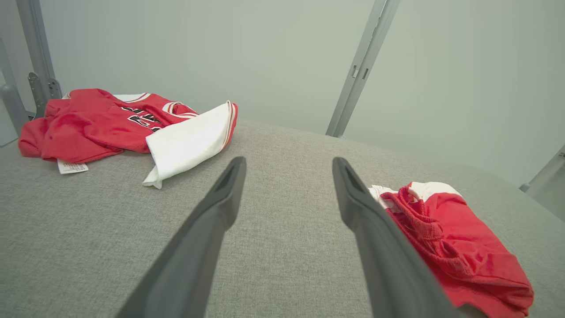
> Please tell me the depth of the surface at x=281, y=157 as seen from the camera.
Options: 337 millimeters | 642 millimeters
337 millimeters
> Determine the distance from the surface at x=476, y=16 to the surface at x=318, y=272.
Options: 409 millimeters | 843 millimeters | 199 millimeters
843 millimeters
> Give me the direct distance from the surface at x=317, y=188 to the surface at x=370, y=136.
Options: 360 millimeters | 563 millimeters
563 millimeters
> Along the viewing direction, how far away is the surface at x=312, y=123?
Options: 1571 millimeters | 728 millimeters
728 millimeters
